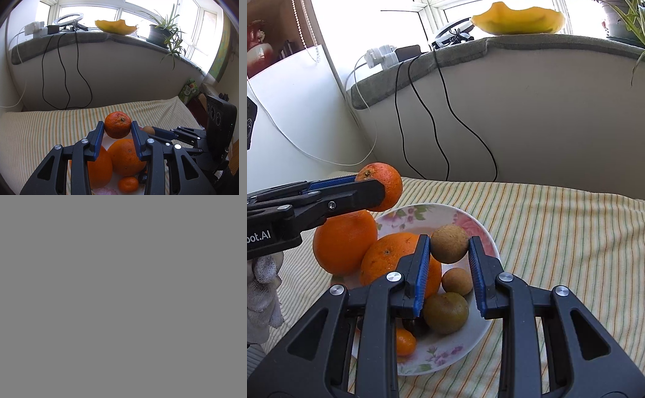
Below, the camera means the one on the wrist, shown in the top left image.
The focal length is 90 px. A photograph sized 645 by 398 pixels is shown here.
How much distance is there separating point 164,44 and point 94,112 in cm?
47.1

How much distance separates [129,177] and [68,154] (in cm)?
11.6

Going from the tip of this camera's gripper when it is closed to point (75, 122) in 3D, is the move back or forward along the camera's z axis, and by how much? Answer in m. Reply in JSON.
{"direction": "forward", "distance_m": 0.082}

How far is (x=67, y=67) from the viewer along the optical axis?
279 millimetres

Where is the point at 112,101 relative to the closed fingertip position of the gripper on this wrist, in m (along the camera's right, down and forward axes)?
(-0.032, -0.024, 0.378)

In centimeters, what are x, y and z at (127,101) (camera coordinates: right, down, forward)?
(5.9, 0.9, 54.7)

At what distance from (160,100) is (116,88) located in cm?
21.7

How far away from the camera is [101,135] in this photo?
0.096m

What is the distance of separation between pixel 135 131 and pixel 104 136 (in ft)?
0.370

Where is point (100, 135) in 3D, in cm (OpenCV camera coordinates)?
(-1.8, 3.9, 9.4)

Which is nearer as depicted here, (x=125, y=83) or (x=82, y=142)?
(x=82, y=142)

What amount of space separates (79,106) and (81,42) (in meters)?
0.301

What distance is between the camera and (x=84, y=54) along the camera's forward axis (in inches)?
11.07

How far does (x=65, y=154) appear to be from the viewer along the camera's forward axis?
0.060m

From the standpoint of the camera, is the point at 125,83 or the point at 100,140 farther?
the point at 125,83

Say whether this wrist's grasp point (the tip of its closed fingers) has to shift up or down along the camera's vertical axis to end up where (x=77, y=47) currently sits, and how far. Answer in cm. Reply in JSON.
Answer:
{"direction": "up", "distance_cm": 20.8}

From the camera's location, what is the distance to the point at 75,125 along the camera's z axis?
207mm

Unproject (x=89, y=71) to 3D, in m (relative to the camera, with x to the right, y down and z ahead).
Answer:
(-0.112, -0.111, 0.336)

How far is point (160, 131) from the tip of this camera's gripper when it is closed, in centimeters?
8.7

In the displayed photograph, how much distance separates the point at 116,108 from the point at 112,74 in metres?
0.177

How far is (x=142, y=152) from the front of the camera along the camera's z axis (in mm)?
68

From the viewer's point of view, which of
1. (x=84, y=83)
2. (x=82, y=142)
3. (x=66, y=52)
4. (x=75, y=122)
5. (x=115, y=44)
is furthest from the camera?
(x=84, y=83)

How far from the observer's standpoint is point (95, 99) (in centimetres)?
46.2

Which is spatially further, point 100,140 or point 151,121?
point 151,121

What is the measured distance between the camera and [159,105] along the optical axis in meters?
0.320

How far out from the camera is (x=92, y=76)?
35.9cm

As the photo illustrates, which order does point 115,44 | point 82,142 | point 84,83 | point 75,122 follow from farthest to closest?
point 84,83, point 115,44, point 75,122, point 82,142
